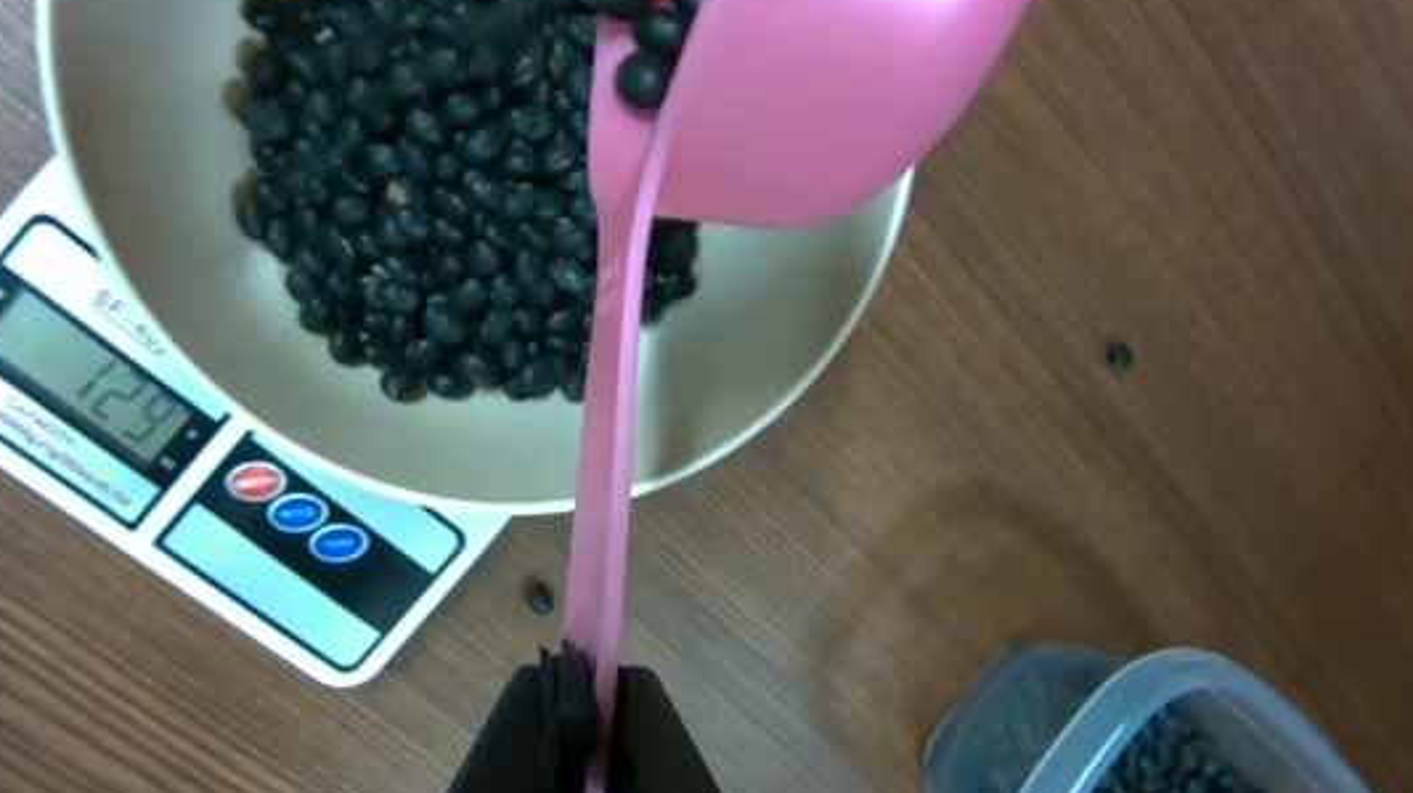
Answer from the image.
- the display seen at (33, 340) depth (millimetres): 218
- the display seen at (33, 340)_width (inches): 0.7
